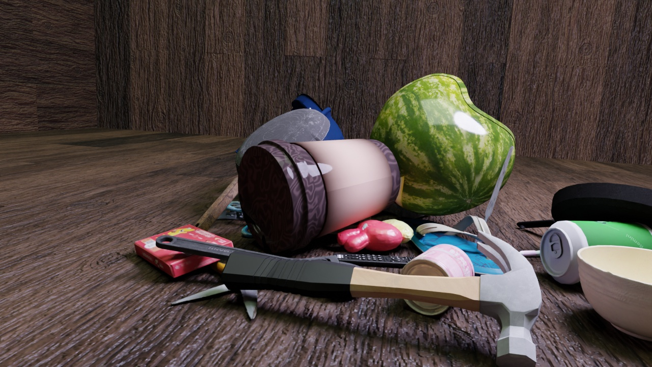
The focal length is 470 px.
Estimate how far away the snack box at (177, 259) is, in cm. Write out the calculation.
Edge pixels: (134, 243), (232, 246)
True size ~ 13.6 cm
Size in the image = sqrt((232 - 134)**2 + (246 - 243)**2) = 98 px
Depth = focal length * true size / size in the image = 470 * 13.6 / 98 = 65.2 cm
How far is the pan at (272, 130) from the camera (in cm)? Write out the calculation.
Edge pixels: (195, 224), (329, 120)
True size ~ 30.9 cm
Size in the image = sqrt((329 - 195)**2 + (224 - 120)**2) = 170 px
Depth = focal length * true size / size in the image = 470 * 30.9 / 170 = 85.4 cm
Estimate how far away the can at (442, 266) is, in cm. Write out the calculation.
Edge pixels: (458, 247), (410, 308)
True size ~ 9.1 cm
Size in the image = sqrt((458 - 410)**2 + (308 - 247)**2) = 78 px
Depth = focal length * true size / size in the image = 470 * 9.1 / 78 = 54.8 cm
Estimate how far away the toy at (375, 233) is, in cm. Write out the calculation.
Edge pixels: (337, 237), (413, 233)
True size ~ 12.4 cm
Size in the image = sqrt((413 - 337)**2 + (237 - 233)**2) = 76 px
Depth = focal length * true size / size in the image = 470 * 12.4 / 76 = 76.7 cm
